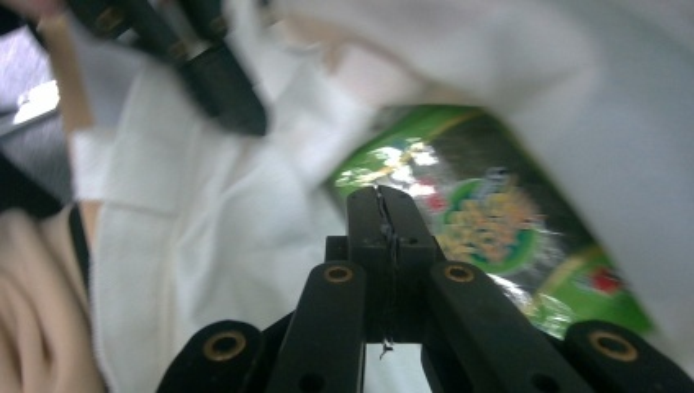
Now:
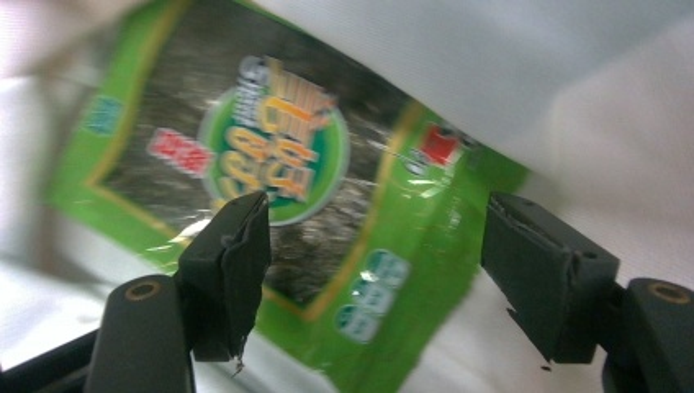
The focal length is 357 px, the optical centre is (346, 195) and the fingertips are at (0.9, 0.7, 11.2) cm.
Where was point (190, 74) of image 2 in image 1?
[456, 156]
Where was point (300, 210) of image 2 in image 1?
[490, 269]
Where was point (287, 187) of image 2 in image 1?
[488, 251]
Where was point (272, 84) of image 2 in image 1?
[505, 187]
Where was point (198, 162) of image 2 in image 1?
[436, 207]
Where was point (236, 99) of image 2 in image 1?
[478, 185]
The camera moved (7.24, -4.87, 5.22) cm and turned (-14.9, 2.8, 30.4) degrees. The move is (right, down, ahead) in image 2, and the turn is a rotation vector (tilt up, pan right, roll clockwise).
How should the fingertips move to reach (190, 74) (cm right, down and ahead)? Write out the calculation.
Same point in image 1: (456, 156)
Lens distortion: small
Without the rotation = (456, 156) rotated by (14.9, -2.8, -30.4) degrees = (384, 11)
Disparity in x = 384 - 190 = 194 px
Pixels from centre = 384 - 346 = 38 px
Depth = (focal length · move right - pixels from centre · move ahead) / disparity = (357 · 7.24 - 38 · 5.22) / 194 = (2584.68 - 198.36) / 194 = 2386.32 / 194 = 12.3 cm
Right of the camera = (x - centre x) · depth / focal length = (190 - 346) · 12.3 / 357 = -5.4 cm
Down from the camera = (y - centre y) · depth / focal length = (74 - 195) · 12.3 / 357 = -4.2 cm
Offset = (right, down, depth) - fingertips = (-5.4, -4.2, 12.3) - (0.9, 0.7, 11.2) = (-6.3, -4.9, 1.1) cm
Between the fingers? no
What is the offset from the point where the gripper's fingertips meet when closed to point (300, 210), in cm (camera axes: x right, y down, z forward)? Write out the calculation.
Same point in image 1: (490, 269)
Lens distortion: small
Without the rotation = (490, 269) rotated by (14.9, -2.8, -30.4) degrees = (465, 102)
Disparity in x = 465 - 300 = 165 px
Pixels from centre = 465 - 346 = 119 px
Depth = (focal length · move right - pixels from centre · move ahead) / disparity = (357 · 7.24 - 119 · 5.22) / 165 = (2584.68 - 621.18) / 165 = 1963.5 / 165 = 11.9 cm
Right of the camera = (x - centre x) · depth / focal length = (300 - 346) · 11.9 / 357 = -1.5 cm
Down from the camera = (y - centre y) · depth / focal length = (210 - 195) · 11.9 / 357 = 0.5 cm
Offset = (right, down, depth) - fingertips = (-1.5, 0.5, 11.9) - (0.9, 0.7, 11.2) = (-2.4, -0.2, 0.7) cm
Between the fingers? maybe
